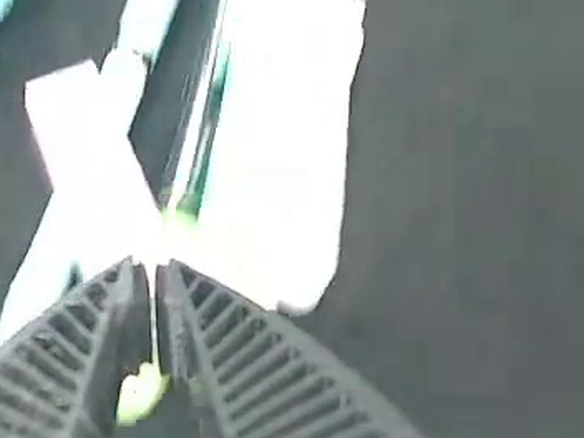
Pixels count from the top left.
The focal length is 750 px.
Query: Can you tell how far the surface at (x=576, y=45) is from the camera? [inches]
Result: 9.6 in
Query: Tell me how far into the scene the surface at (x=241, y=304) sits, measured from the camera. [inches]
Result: 4.6 in
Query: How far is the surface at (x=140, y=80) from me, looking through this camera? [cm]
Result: 19.2 cm
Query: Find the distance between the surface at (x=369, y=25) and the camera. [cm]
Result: 22.5 cm
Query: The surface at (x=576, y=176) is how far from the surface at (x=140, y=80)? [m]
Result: 0.128 m
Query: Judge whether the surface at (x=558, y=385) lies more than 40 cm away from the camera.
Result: No
